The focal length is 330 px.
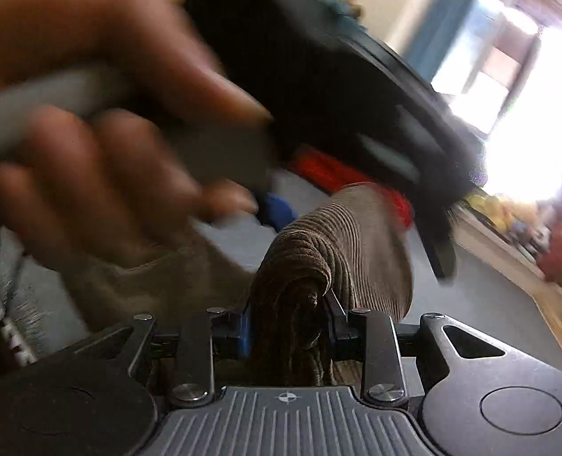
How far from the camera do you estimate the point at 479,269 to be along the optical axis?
1285 millimetres

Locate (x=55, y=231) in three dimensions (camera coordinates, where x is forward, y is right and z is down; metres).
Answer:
(0.081, -0.066, 0.002)

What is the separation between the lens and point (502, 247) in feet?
4.723

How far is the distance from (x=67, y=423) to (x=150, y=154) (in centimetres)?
7.0

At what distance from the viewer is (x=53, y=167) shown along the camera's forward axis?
7.3cm

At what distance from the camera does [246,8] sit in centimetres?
10.0

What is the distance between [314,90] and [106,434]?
0.118m

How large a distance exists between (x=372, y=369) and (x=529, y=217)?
79.28 inches

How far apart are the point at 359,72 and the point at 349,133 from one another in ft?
0.080

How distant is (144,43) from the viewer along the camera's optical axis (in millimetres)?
74

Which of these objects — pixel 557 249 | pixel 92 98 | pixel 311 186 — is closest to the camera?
pixel 92 98

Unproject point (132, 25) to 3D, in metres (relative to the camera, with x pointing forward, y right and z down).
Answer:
(0.072, -0.041, -0.055)

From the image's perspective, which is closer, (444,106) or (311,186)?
(444,106)

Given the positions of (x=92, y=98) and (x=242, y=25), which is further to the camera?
(x=242, y=25)

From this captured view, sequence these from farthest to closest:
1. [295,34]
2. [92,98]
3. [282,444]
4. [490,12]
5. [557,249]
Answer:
[490,12], [557,249], [295,34], [92,98], [282,444]

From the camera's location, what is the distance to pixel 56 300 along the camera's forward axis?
0.279 metres

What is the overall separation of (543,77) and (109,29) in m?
2.821

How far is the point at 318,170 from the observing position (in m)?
1.125

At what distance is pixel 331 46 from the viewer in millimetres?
101

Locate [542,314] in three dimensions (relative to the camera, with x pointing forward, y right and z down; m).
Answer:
(1.212, 1.261, 0.433)

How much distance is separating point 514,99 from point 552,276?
1.409 m

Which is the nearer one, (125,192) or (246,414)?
(246,414)

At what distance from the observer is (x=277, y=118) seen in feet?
0.410
